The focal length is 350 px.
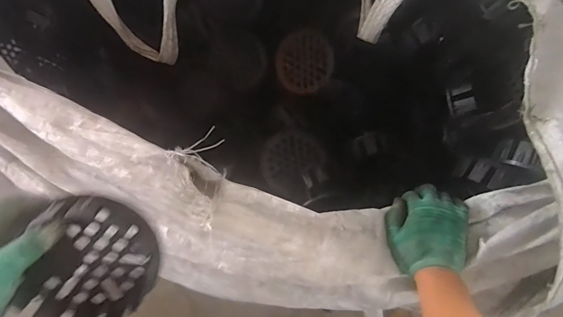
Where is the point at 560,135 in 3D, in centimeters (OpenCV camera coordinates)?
(33.2, -2.8, 40.3)

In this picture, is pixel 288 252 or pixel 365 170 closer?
pixel 288 252

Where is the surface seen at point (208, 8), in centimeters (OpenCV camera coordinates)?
(-15.3, -31.5, 74.2)

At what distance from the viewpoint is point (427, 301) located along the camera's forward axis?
1.419ft

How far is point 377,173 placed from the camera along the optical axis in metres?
0.65

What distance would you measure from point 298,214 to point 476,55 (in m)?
0.45

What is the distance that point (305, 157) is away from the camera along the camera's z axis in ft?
2.33

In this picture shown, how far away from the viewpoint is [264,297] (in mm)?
538

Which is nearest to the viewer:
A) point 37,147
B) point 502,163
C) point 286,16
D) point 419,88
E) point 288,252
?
point 288,252

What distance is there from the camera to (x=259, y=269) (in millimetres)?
495

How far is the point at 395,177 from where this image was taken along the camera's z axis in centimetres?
65.3

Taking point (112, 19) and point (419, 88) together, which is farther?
point (112, 19)

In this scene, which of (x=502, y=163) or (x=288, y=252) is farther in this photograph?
(x=502, y=163)

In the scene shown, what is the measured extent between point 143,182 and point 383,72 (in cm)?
46.8

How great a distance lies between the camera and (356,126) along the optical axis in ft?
2.24

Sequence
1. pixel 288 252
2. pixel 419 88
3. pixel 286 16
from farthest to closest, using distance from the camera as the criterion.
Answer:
pixel 286 16 > pixel 419 88 > pixel 288 252

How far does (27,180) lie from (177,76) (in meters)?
0.37

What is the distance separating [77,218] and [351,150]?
1.582 ft

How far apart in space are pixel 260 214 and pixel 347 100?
0.33m

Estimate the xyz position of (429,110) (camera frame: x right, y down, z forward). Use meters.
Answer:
(0.284, -0.092, 0.658)

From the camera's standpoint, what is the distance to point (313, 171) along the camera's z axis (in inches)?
25.06

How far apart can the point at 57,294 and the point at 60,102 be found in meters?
0.32

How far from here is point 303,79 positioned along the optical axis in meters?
0.76
